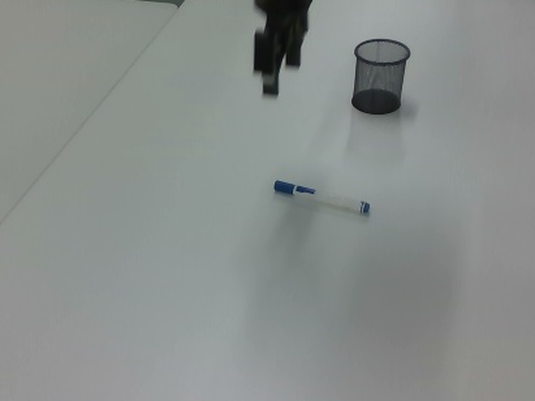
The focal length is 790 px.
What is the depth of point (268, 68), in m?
1.032
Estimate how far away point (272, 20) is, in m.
1.029
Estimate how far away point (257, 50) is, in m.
1.025
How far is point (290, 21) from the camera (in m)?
1.058
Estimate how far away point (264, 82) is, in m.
1.064
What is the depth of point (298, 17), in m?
1.062
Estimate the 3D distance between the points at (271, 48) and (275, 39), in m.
0.012
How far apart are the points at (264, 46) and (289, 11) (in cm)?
5.4
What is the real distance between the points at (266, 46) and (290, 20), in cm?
6.2
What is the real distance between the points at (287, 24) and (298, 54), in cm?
9.5
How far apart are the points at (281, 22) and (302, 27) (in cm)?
7.4
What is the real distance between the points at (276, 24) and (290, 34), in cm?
2.8
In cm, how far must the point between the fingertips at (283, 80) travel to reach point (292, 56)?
4.6
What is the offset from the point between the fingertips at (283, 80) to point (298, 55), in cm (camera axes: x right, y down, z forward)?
2.5, -3.8, 1.7
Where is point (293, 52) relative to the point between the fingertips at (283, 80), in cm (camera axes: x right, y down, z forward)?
1.8, -4.2, 1.9
